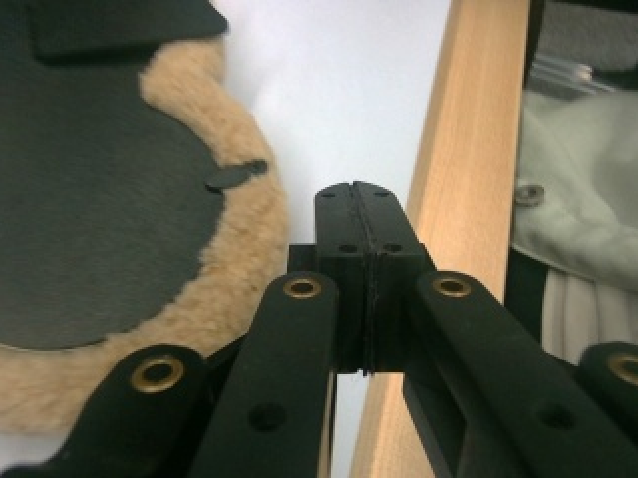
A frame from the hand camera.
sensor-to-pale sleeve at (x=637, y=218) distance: 223 millimeters.
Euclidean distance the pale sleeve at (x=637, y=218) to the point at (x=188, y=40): 239 millimeters.
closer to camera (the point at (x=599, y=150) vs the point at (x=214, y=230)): The point at (x=214, y=230).
